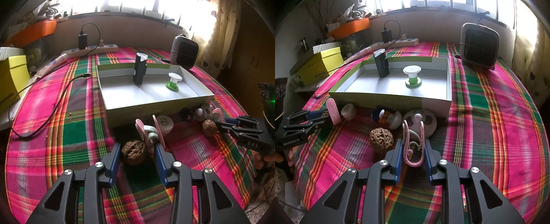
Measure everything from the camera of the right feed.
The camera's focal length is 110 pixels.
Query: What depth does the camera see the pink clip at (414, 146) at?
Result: 0.117 meters
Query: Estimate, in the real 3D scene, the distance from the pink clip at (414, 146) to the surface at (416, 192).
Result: 0.055 meters
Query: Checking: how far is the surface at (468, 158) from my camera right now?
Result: 0.111 meters
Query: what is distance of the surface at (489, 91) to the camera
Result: 0.180 meters
